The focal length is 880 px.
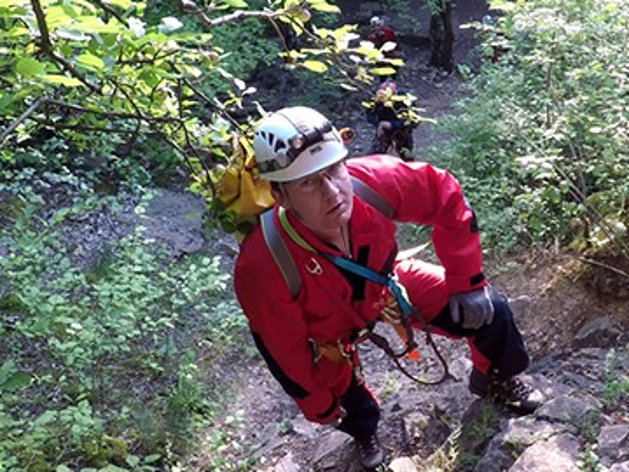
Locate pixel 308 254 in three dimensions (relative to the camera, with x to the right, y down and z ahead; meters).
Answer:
(-0.02, 0.08, 4.15)

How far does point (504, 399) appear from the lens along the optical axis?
4753mm

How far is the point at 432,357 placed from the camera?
254 inches

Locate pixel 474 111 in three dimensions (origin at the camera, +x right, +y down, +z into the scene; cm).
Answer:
(187, -146, 1006)

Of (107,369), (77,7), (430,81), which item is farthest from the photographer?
(430,81)

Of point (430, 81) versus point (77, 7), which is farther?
point (430, 81)

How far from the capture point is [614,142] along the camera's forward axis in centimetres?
544

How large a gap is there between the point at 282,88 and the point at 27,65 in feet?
44.9

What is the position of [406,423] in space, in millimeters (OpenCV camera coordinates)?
(559, 1126, 5335)

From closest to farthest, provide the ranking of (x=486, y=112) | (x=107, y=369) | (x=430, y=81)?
(x=107, y=369) → (x=486, y=112) → (x=430, y=81)

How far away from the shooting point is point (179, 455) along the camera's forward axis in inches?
240

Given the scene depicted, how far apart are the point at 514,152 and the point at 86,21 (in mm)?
6406

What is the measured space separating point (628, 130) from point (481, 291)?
1716mm

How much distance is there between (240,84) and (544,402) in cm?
253

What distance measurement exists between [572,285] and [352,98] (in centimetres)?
1071

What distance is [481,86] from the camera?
11.2m

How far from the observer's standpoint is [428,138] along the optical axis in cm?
1374

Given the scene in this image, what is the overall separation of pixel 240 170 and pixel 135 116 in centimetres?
93

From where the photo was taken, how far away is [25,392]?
6480 mm

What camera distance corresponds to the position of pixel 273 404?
6764mm

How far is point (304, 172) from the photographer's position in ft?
12.3

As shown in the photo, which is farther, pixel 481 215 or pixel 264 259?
pixel 481 215

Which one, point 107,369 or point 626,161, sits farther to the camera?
point 107,369
